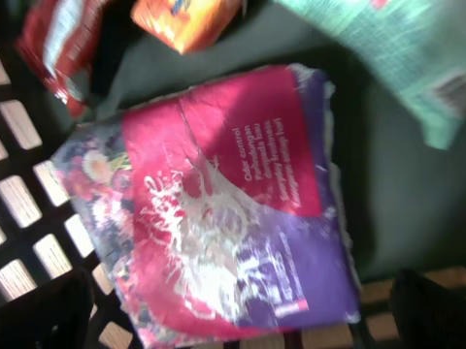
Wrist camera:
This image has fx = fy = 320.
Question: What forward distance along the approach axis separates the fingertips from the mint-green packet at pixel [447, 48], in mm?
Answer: Close to 72 mm.

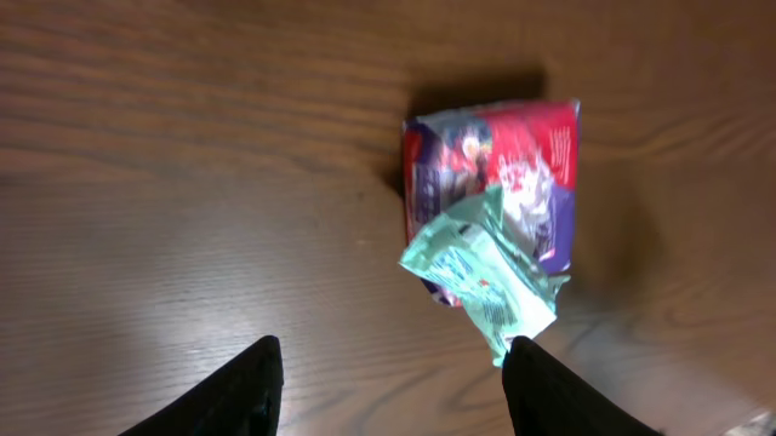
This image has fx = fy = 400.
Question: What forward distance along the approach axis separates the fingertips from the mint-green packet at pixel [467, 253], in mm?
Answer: Close to 130 mm.

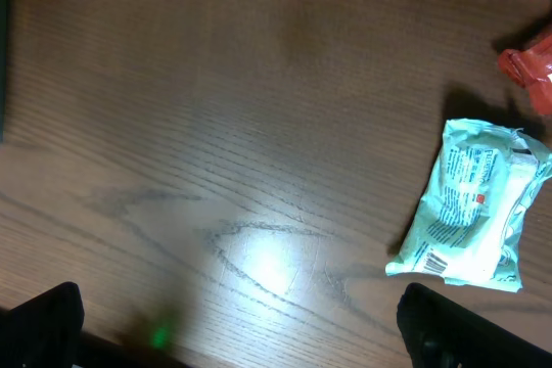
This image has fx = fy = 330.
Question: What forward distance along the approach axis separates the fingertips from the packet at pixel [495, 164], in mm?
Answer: Close to 109 mm.

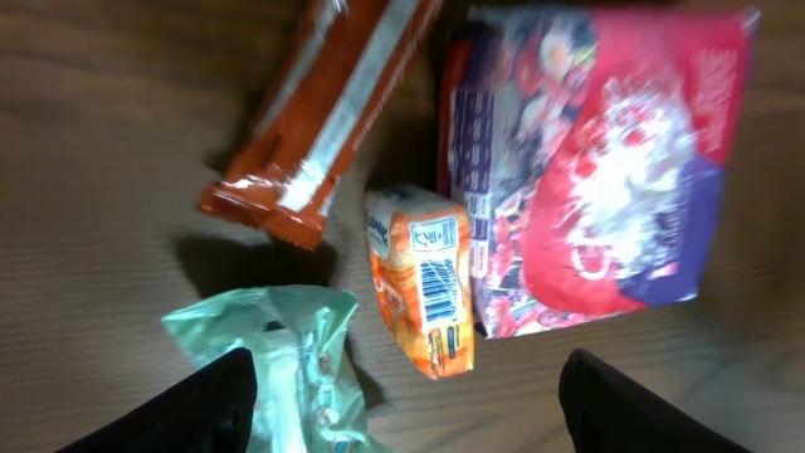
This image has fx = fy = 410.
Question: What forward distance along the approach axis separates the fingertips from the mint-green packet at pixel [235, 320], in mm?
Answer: Close to 56 mm.

